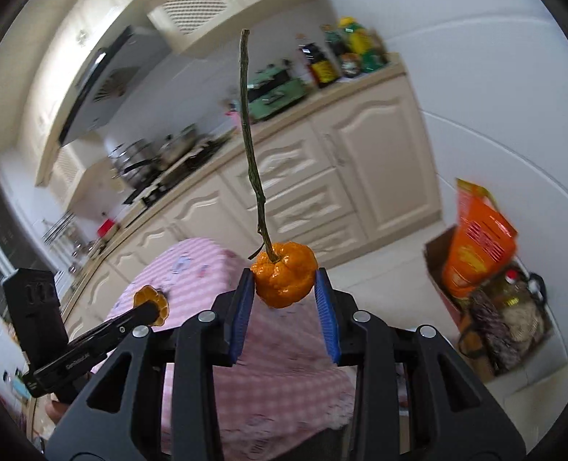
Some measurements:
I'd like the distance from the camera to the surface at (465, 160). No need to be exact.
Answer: The surface at (465, 160) sits 52 cm from the camera.
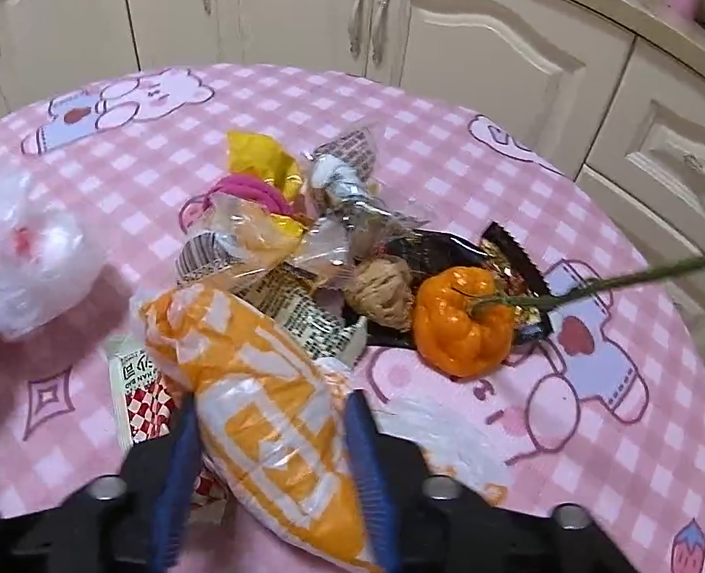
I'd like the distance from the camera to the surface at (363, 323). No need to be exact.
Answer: The surface at (363, 323) sits 16 cm from the camera.
